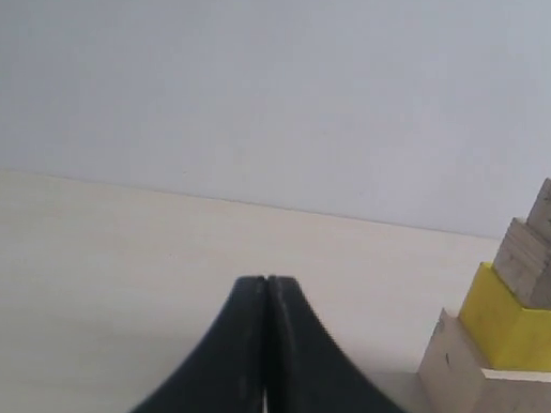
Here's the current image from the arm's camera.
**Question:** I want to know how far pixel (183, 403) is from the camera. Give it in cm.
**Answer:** 7.0 cm.

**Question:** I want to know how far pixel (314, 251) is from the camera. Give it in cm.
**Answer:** 66.9 cm.

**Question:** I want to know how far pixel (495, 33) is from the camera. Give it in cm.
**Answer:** 64.9 cm.

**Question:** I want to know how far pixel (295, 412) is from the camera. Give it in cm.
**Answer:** 6.9 cm.

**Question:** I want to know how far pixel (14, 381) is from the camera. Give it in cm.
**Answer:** 41.7 cm.

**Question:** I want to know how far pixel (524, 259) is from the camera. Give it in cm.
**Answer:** 39.8 cm.

